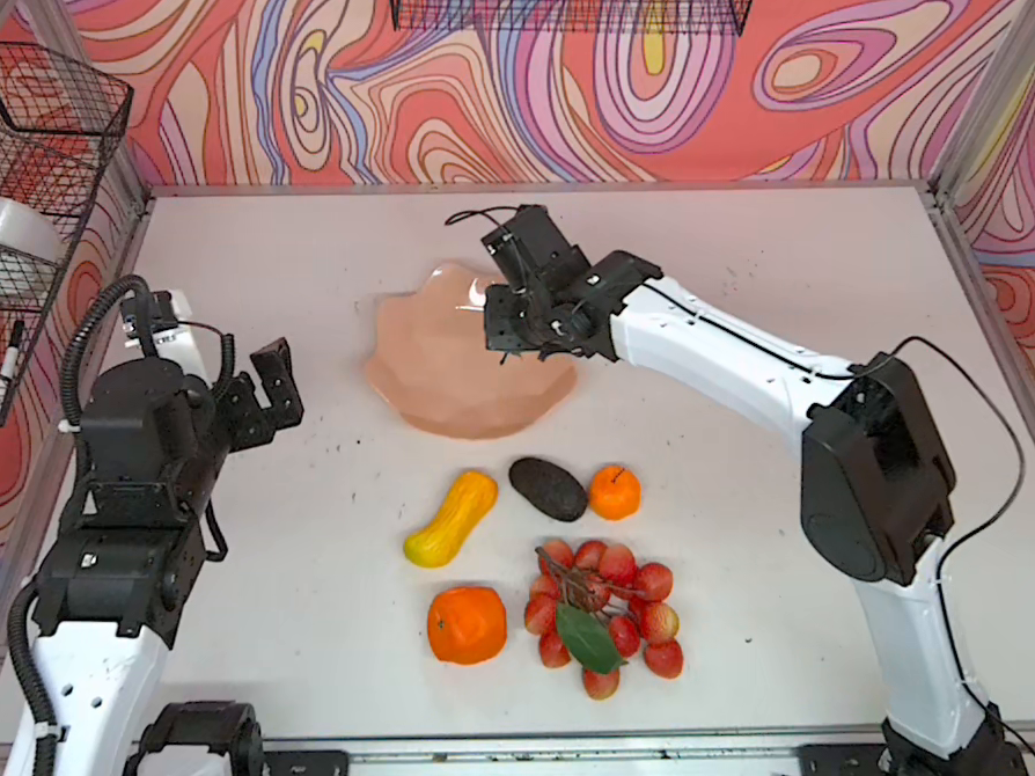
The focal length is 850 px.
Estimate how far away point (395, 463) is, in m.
0.95
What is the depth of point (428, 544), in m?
0.86
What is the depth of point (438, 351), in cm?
104.5
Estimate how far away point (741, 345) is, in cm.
60.0
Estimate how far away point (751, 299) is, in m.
1.13
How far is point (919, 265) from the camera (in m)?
1.16
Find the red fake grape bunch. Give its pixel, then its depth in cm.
(592, 605), 81.6 cm
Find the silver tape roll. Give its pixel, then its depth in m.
(21, 225), 0.756 m
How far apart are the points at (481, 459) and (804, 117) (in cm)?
66.1
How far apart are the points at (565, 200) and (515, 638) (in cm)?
63.8
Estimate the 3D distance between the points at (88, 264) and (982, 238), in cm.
124.9
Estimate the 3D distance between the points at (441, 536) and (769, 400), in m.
0.42
